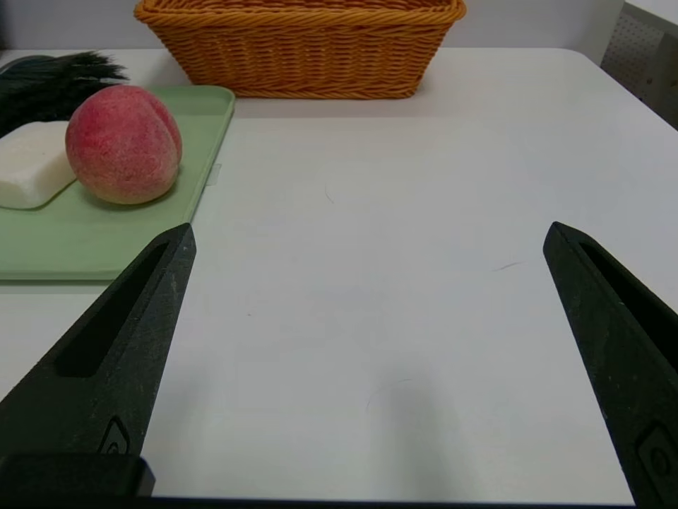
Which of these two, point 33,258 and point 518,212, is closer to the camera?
point 33,258

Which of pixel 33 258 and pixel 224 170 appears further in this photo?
pixel 224 170

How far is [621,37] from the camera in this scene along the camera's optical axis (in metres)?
0.88

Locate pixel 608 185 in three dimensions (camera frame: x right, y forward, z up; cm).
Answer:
(20.1, 34.5, 5.1)

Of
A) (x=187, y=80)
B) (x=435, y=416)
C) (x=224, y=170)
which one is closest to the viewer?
(x=435, y=416)

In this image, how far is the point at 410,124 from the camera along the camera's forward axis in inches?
16.45

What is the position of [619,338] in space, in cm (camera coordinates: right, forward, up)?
(5.2, 8.6, -1.6)

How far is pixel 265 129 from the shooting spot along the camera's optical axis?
406 millimetres

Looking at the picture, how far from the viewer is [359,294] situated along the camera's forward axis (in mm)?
257

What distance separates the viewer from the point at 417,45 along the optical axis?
0.40m

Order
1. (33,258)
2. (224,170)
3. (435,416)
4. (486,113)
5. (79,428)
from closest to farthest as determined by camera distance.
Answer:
1. (79,428)
2. (435,416)
3. (33,258)
4. (224,170)
5. (486,113)

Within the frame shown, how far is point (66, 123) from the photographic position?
0.35 metres

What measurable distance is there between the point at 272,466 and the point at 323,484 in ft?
0.07

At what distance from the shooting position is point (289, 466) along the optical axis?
0.18m

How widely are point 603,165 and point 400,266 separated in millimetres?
211

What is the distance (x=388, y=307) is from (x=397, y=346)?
0.03 meters

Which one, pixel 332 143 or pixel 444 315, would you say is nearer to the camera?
pixel 444 315

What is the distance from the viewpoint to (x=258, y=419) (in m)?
0.20

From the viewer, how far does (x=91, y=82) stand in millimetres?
406

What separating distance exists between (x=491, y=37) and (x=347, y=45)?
26.6 centimetres

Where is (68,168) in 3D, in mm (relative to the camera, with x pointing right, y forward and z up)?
(-196, 325, 62)

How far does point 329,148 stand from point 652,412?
33.2 cm

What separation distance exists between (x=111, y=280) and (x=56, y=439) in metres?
0.22
